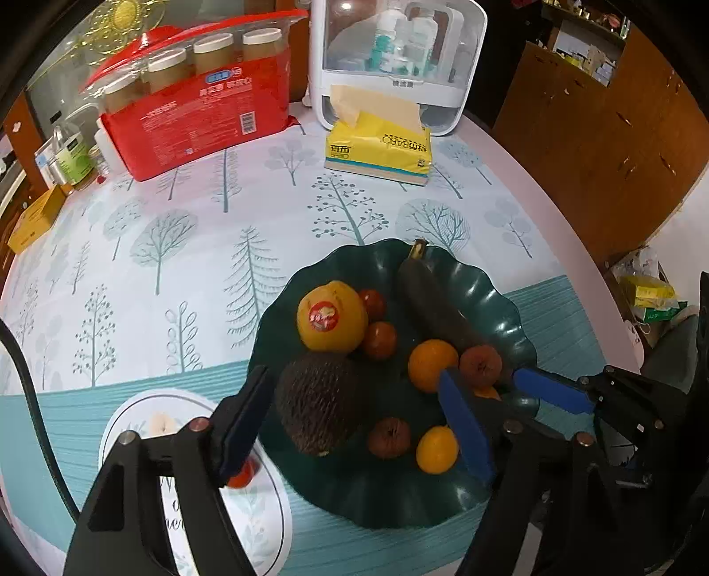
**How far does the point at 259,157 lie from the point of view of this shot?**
The point at 259,157 sits about 13.5 in away.

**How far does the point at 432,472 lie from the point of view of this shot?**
The point at 432,472 sits about 6.4 in away.

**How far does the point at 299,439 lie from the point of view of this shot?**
The point at 299,439 sits about 5.9 in away.

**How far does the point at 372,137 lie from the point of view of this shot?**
The point at 372,137 sits about 11.4 in away.

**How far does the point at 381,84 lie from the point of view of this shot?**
The point at 381,84 sits about 11.5 in away.

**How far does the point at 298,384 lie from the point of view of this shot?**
The point at 298,384 sits about 6.0 in away.

